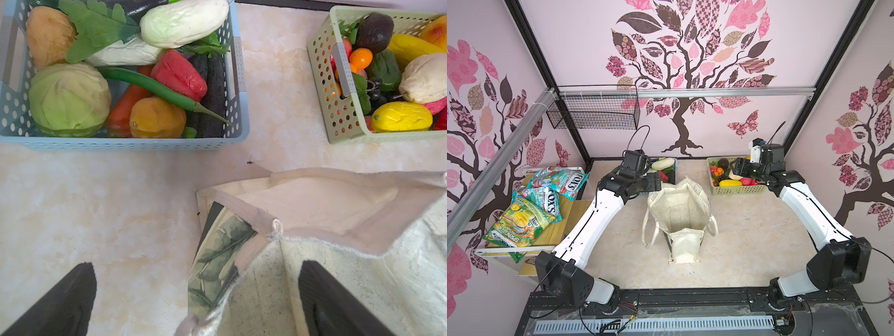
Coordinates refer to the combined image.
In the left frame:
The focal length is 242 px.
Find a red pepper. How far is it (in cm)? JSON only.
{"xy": [179, 76], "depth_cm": 31.5}
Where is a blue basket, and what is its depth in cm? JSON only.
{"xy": [114, 145], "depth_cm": 29.9}
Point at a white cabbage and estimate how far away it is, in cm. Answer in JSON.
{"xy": [184, 21], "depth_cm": 30.2}
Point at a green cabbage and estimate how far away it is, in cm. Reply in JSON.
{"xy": [69, 98], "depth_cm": 27.0}
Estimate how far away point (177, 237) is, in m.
0.337
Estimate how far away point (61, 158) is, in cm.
33.6
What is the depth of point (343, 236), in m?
0.148
